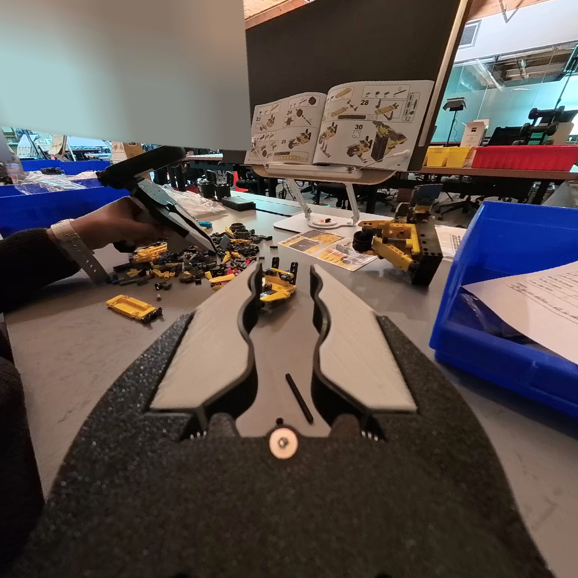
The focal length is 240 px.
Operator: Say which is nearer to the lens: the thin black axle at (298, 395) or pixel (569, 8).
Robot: The thin black axle at (298, 395) is in front.
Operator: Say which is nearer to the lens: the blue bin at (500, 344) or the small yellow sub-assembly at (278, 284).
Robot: The blue bin is in front.
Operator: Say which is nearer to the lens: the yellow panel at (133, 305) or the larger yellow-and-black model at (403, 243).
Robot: The yellow panel is in front.
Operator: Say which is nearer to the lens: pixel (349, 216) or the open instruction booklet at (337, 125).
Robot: The open instruction booklet at (337, 125) is in front.
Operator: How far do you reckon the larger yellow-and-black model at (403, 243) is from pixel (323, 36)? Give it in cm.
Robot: The distance is about 41.2 centimetres.
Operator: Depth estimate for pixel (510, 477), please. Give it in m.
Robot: Around 0.153 metres.
